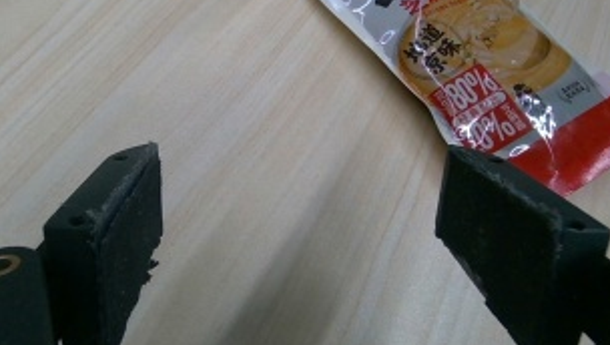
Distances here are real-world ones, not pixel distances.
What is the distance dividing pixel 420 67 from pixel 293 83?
4.7 cm

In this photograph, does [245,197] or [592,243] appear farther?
[245,197]

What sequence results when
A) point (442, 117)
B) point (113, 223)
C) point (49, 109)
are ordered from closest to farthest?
point (113, 223), point (49, 109), point (442, 117)

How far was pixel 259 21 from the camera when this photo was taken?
173 millimetres

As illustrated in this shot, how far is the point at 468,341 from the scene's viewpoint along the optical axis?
138mm

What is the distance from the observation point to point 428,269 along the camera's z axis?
5.71 inches

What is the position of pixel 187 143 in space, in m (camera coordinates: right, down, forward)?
(-0.040, -0.010, 0.144)

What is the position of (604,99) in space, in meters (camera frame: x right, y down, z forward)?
(0.112, -0.028, 0.172)

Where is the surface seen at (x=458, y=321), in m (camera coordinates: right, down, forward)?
(0.046, 0.045, 0.140)

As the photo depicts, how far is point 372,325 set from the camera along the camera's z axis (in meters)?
0.134

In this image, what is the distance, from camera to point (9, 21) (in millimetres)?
147

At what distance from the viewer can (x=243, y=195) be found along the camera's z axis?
0.463 ft

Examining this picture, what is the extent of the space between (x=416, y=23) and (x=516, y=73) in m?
0.040

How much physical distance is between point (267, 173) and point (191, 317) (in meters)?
0.051

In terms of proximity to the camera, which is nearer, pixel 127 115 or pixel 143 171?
pixel 143 171

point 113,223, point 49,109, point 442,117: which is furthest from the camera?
point 442,117

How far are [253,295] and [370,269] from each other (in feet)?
0.123

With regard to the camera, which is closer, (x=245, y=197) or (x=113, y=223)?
(x=113, y=223)

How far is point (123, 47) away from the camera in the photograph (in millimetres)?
154

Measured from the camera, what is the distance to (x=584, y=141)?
160mm

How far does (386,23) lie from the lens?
0.558 ft

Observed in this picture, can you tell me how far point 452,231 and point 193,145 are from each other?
0.086 meters

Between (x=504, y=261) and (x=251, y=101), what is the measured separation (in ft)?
0.332
